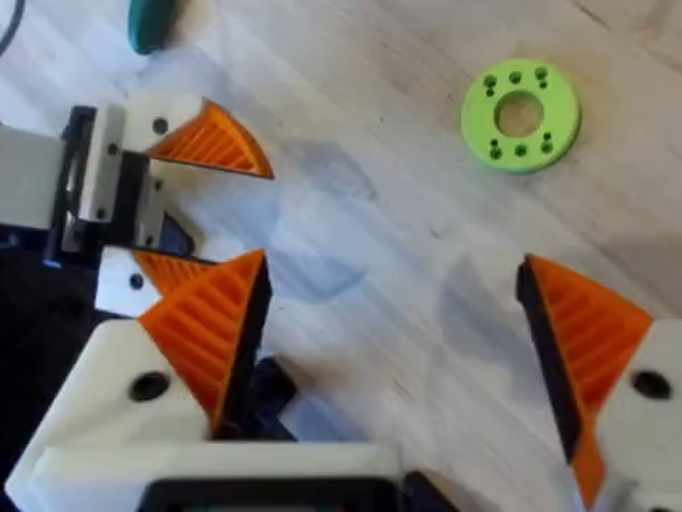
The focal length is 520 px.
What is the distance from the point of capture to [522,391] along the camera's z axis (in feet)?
1.365

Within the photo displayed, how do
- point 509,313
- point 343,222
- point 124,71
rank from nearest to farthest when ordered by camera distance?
1. point 509,313
2. point 343,222
3. point 124,71

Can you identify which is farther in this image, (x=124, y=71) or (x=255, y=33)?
(x=124, y=71)

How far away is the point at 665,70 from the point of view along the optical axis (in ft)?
1.200

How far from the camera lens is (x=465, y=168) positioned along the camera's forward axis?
429 mm

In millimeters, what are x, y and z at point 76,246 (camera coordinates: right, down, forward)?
(-160, -6, 333)

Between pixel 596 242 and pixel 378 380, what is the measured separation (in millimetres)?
220

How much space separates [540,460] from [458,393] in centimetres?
8.3

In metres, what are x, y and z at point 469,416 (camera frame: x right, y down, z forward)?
(0.109, 0.136, 0.435)

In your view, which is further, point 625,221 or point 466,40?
point 466,40

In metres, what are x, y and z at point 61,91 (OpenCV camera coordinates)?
(-0.309, -0.183, 0.607)

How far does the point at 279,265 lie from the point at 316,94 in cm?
16.3

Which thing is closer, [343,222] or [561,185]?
[561,185]

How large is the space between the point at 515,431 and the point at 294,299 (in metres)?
0.228

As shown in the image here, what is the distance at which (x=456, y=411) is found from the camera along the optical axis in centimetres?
43.9

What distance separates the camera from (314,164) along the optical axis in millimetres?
485

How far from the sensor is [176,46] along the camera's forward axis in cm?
54.1

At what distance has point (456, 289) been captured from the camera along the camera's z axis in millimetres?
435

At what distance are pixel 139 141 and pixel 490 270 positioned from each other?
0.277 metres

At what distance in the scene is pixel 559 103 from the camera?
0.379 m

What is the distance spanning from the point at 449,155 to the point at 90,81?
1.342ft

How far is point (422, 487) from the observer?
443 mm

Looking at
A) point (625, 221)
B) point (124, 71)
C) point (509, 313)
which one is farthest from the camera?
point (124, 71)
